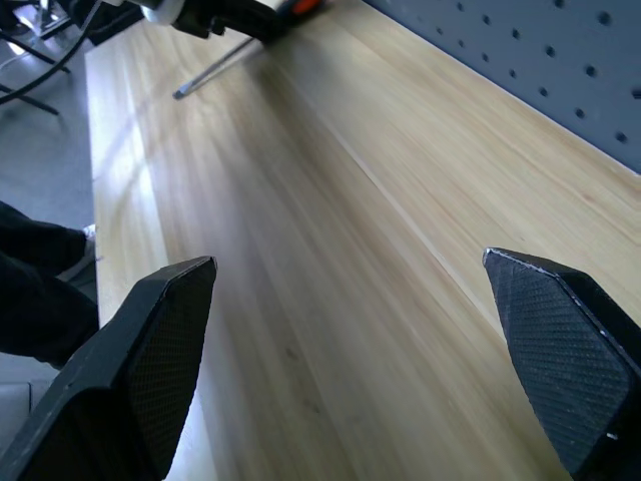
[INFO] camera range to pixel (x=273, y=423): 0.18m.
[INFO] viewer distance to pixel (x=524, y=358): 0.08m.
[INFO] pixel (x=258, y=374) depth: 0.19m.
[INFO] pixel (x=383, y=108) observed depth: 0.26m.
